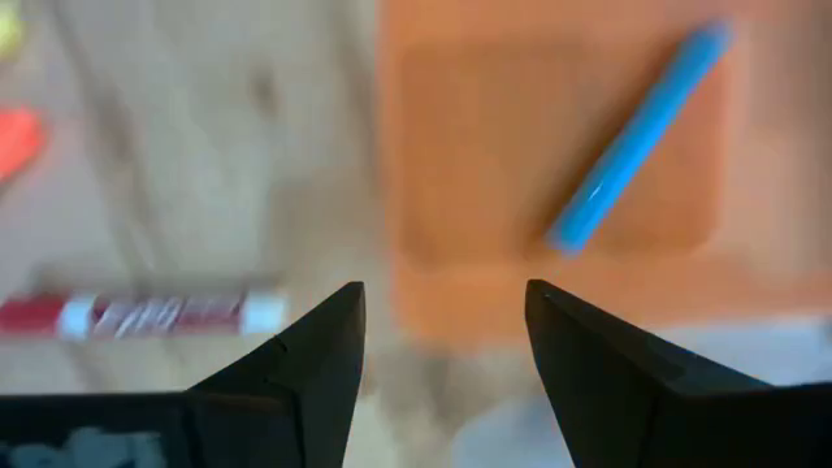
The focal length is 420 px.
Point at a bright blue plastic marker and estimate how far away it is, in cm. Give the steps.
Location: (614, 170)
Endpoints: (626, 125), (654, 145)
Span in the image = sqrt((654 - 626)^2 + (145 - 125)^2) = 34 px
True span: about 1.5 cm
Distance from the camera = focal length * true span / span in the image = 420 * 1.5 / 34 = 18.5 cm
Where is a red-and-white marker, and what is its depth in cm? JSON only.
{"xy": [59, 316], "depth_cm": 18.0}
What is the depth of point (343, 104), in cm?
19.1
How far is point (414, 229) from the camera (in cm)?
20.5
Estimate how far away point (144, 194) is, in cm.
18.9
